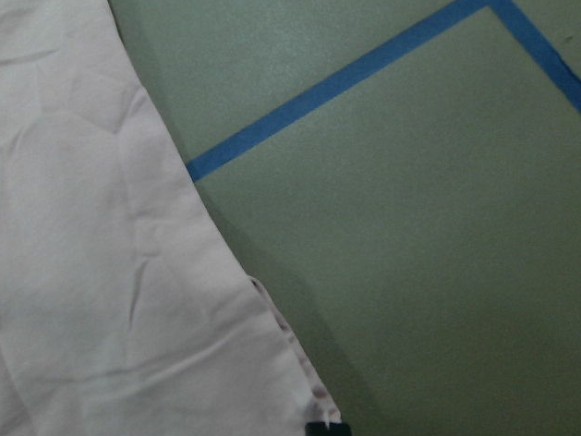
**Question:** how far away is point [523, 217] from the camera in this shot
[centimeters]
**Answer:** Point [523, 217] sits about 16.6 cm away.

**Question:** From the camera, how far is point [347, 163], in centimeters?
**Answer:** About 18.1 cm.

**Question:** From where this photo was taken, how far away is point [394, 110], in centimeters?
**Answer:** That's 18.3 cm.

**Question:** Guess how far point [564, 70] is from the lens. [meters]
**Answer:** Depth: 0.177 m.

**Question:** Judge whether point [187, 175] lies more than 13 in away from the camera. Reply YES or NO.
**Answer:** NO

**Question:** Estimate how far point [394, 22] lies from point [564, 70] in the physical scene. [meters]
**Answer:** 0.074 m

